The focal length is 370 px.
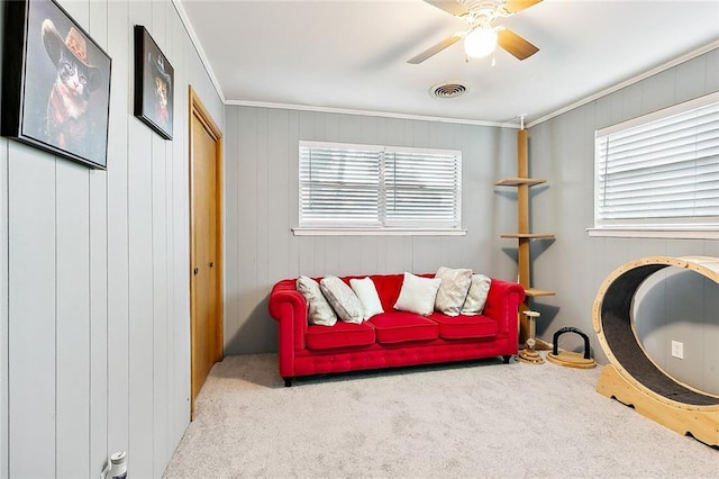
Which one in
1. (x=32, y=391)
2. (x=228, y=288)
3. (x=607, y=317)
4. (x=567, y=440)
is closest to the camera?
(x=32, y=391)

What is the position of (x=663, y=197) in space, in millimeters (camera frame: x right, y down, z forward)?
(2381, -330, 2902)

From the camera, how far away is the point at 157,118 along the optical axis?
5.57ft

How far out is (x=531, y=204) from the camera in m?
4.27

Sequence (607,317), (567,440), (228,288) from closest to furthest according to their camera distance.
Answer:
(567,440)
(607,317)
(228,288)

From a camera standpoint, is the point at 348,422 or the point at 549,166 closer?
the point at 348,422

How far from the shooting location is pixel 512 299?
3.36m

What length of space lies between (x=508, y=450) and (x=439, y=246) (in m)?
2.40

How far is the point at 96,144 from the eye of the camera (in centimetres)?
115

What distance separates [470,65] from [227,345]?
3352 millimetres

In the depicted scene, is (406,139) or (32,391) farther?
(406,139)

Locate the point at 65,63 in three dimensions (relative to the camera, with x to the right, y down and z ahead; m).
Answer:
(-0.78, -0.46, 0.98)

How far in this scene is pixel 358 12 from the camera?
2180mm

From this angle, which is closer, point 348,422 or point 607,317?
point 348,422

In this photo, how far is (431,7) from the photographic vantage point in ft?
6.95

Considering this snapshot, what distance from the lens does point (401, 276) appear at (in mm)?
3818

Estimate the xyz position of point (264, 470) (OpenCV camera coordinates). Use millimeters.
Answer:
(-477, 1160, 1861)

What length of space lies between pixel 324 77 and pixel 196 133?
3.71 ft

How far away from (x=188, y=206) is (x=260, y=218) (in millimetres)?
1416

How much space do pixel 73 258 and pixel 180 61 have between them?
5.09 feet

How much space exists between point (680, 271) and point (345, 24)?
295 centimetres

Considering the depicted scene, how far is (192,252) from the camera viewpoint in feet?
7.98

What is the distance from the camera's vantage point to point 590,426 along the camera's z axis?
7.47 ft
